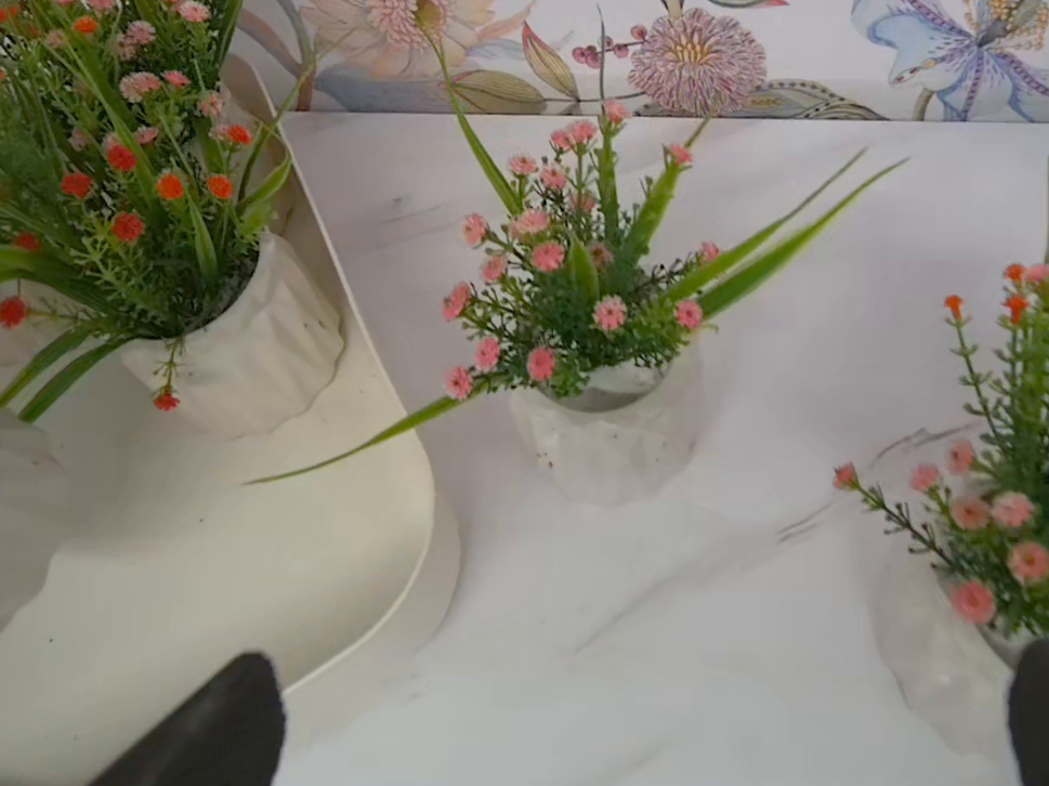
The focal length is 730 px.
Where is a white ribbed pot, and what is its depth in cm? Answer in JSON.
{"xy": [258, 363], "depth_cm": 34.1}
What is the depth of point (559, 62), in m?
0.483
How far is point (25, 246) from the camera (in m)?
0.270
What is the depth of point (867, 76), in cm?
47.6
